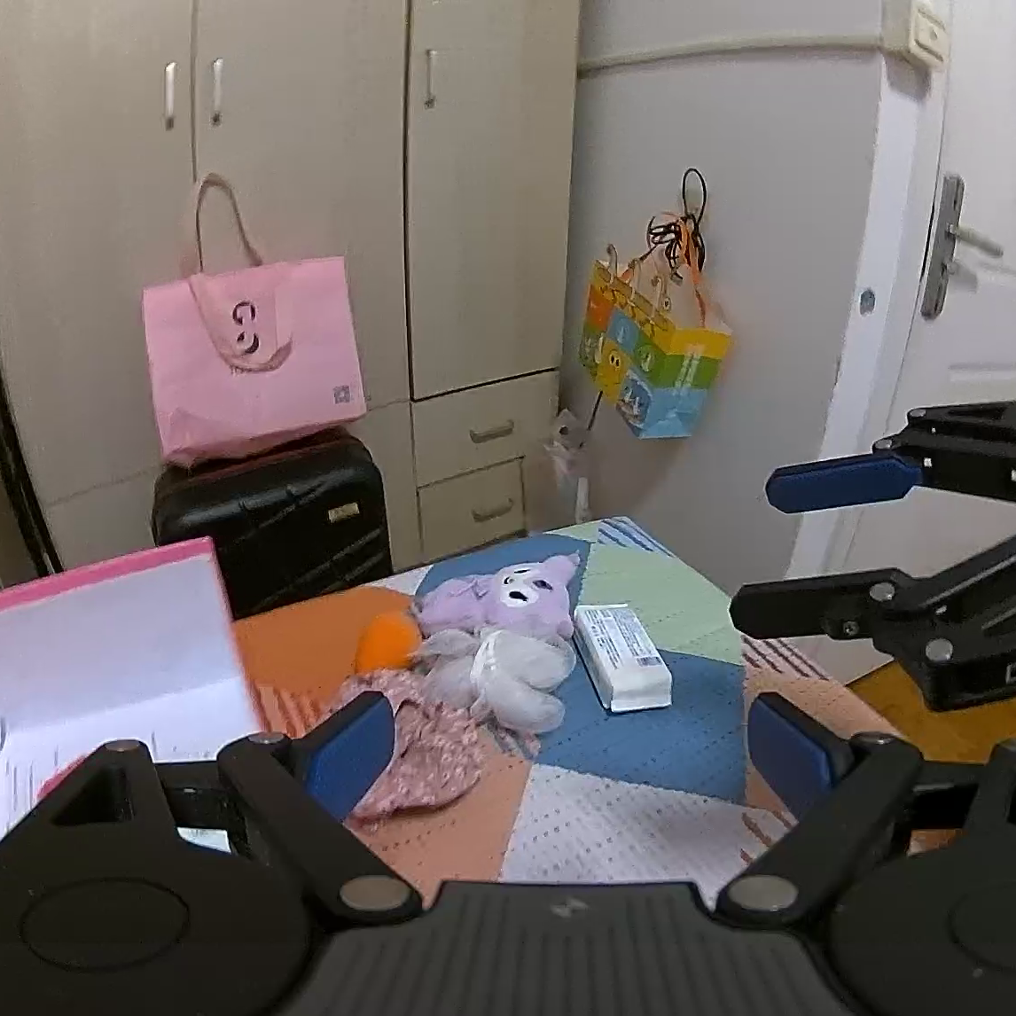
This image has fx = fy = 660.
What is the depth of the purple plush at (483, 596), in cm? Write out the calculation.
Physical size ≈ 10.0 cm
Edges: (425, 596), (568, 596)
Apparent size = 568 - 425 = 143 px
Distance = focal length * physical size / apparent size = 660 * 10.0 / 143 = 46.2 cm
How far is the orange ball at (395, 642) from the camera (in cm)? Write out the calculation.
Physical size ≈ 3.9 cm
Edges: (359, 642), (421, 642)
Apparent size = 421 - 359 = 62 px
Distance = focal length * physical size / apparent size = 660 * 3.9 / 62 = 41.5 cm
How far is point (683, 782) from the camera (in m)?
0.359
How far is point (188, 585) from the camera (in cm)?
34.0
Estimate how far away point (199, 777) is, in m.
0.085
